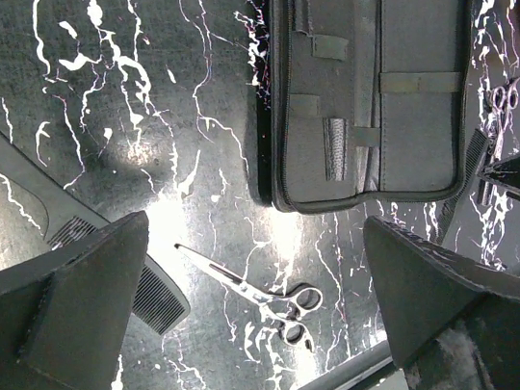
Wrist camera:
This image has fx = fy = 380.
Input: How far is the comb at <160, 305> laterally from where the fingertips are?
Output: Left: 7.1 cm
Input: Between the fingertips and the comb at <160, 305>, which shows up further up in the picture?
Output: The fingertips
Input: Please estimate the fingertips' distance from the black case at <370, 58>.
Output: About 25.0 cm
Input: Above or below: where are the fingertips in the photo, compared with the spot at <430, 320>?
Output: Above
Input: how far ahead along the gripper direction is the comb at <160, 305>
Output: About 2.3 cm
